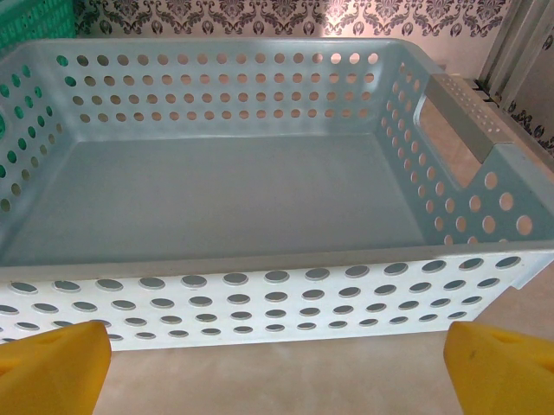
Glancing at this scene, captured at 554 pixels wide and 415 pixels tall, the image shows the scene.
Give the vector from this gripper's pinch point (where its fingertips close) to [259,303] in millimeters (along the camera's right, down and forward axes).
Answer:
(-8, 2, 42)

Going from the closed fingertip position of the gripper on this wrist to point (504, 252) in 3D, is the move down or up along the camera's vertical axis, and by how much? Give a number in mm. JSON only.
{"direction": "up", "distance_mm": 21}

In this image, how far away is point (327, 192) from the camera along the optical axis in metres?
0.255

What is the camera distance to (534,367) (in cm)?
6.7

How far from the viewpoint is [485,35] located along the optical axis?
0.414 metres

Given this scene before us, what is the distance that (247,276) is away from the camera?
12.2 centimetres

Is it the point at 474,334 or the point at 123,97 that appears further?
the point at 123,97

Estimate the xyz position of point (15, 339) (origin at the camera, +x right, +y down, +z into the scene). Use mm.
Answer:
(-116, 57, 149)

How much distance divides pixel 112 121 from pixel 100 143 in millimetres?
22

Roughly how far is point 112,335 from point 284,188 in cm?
15.1

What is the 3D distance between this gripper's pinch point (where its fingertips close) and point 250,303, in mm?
43

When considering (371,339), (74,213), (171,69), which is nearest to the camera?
(371,339)

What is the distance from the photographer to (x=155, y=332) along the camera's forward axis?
153 millimetres

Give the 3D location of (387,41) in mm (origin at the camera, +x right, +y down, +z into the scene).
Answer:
(84, -129, 257)

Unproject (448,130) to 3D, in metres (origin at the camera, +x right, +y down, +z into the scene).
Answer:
(0.169, -0.080, 0.333)

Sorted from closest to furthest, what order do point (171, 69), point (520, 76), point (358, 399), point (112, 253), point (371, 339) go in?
point (358, 399)
point (371, 339)
point (112, 253)
point (171, 69)
point (520, 76)

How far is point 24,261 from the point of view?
0.677 feet

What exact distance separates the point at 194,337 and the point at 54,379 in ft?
0.305

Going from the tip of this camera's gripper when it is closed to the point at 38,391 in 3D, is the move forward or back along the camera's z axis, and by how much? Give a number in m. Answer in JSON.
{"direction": "back", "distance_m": 0.026}

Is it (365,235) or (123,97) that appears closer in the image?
(365,235)

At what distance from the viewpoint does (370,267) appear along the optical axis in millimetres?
120

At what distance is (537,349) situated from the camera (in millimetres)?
73

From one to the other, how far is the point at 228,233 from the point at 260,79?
0.435 feet

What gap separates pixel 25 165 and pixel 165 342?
6.62 inches

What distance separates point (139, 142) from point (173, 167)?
1.93 inches

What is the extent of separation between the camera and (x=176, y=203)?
24.3cm
